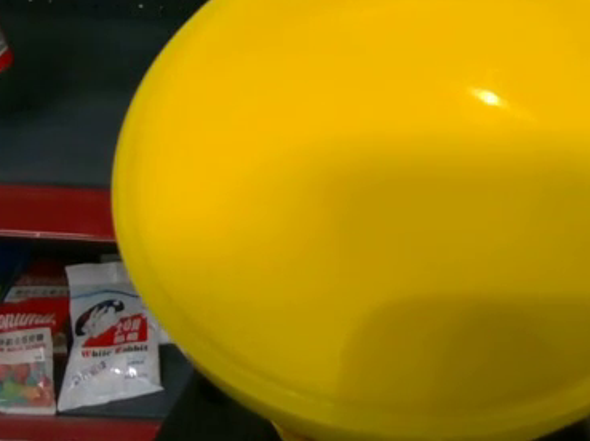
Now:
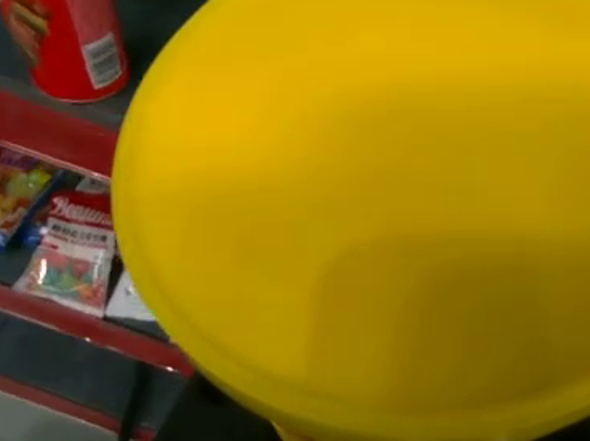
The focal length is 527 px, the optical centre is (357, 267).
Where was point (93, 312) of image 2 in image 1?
[44, 411]
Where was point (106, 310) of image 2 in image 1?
[57, 406]
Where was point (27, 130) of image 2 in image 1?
out of view
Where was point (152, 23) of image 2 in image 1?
[33, 100]
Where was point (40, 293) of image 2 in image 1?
out of view
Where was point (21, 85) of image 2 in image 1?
out of view
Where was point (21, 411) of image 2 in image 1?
out of view
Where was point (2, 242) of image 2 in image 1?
out of view
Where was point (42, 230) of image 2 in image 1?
out of view
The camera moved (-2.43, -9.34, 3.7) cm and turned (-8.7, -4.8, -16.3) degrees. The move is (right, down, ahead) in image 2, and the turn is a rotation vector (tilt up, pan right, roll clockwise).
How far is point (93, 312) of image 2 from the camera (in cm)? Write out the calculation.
In image 1: (44, 411)
Lens distortion: small
Corrected for the turn = (44, 411) rotated by (8.7, 4.8, 16.3) degrees = (90, 243)
Shift in y = 243 - 312 = -69 px
Pixels from centre = 243 - 267 = -24 px
Depth = (focal length × move down - pixels from centre × move ahead) / shift = (527 × (-9.34) - (-24) × 3.7) / (-69) = (-4922.18 - (-88.8)) / (-69) = -4833.38 / (-69) = 70.0 cm
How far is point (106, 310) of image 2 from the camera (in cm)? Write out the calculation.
In image 1: (57, 406)
Lens distortion: small
Corrected for the turn = (57, 406) rotated by (8.7, 4.8, 16.3) degrees = (103, 242)
Shift in y = 242 - 310 = -68 px
Pixels from centre = 242 - 267 = -25 px
Depth = (focal length × move down - pixels from centre × move ahead) / shift = (527 × (-9.34) - (-25) × 3.7) / (-68) = (-4922.18 - (-92.5)) / (-68) = -4829.68 / (-68) = 71.0 cm
